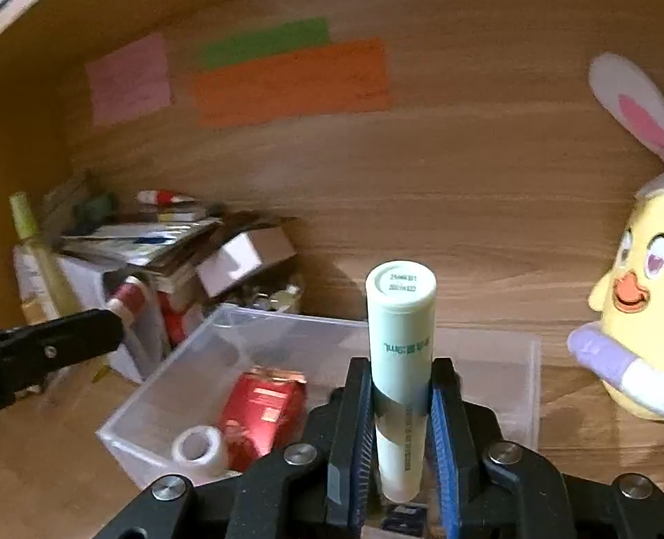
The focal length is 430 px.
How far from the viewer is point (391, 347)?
9.6 cm

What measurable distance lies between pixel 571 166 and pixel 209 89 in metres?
0.354

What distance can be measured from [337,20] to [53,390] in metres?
0.495

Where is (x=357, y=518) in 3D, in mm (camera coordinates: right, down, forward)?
(3, 42, 64)

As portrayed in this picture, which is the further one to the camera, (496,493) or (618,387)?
(618,387)

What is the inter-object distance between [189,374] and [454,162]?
0.920 feet

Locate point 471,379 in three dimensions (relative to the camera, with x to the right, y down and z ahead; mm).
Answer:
(102, 82, 296)

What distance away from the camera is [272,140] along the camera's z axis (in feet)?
1.317

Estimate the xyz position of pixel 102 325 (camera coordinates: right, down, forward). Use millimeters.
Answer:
(-103, 25, 169)

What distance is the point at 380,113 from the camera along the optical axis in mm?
351

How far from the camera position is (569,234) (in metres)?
0.334

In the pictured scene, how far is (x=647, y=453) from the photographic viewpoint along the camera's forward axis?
0.219 m

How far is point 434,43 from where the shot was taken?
30.5 cm

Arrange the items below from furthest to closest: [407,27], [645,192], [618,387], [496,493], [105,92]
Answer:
[105,92] > [407,27] > [645,192] > [618,387] > [496,493]

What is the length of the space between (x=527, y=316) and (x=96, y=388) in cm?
46.5

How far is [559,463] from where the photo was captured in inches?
9.49

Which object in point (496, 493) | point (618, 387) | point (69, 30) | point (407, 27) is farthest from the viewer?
point (69, 30)

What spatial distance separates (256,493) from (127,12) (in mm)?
429

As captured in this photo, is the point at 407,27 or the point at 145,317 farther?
the point at 145,317

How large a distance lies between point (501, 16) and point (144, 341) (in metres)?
0.433

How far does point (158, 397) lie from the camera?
0.285 m

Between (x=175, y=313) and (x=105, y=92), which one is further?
(x=105, y=92)

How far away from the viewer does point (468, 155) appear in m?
0.340
